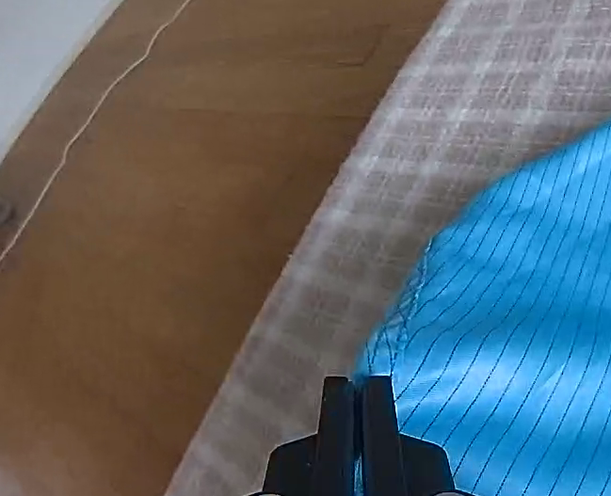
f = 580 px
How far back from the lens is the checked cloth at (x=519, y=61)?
0.325 metres
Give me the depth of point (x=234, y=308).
0.808 metres
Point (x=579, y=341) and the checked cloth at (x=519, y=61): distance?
0.207 metres
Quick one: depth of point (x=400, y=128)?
0.356 metres
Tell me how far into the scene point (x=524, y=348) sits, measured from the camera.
0.188 metres
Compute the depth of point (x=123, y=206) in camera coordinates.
1.159 metres
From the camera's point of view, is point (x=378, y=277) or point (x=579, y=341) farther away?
point (x=378, y=277)
